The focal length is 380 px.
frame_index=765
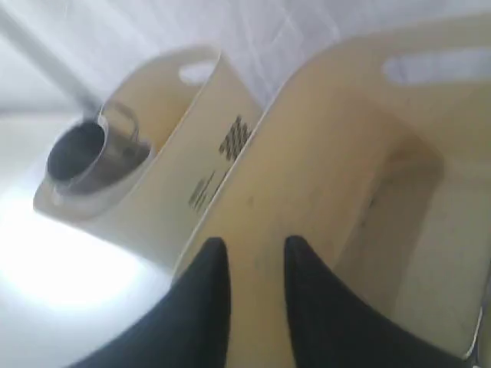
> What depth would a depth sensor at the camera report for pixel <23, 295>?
51.0 cm.
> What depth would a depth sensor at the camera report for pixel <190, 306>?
9.1 cm.
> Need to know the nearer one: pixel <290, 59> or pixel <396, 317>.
Pixel <396, 317>.
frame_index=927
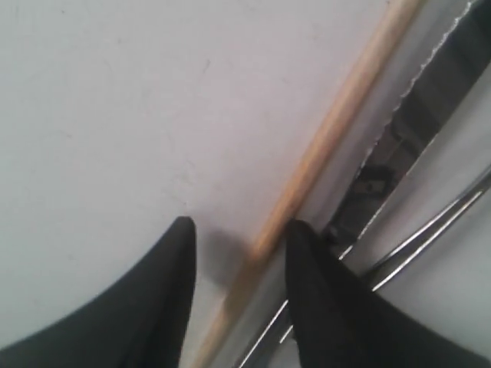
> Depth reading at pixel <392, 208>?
13.2 cm.
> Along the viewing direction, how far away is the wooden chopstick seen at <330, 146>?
12.8 cm.
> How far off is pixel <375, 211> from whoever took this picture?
12.9 cm.
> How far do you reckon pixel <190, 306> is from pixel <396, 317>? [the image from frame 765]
22.7 cm.
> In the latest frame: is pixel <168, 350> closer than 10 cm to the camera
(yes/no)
Yes.
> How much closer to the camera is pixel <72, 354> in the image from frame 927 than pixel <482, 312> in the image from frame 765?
18.2 cm.
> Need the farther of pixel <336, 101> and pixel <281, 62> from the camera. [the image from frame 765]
Pixel <281, 62>.
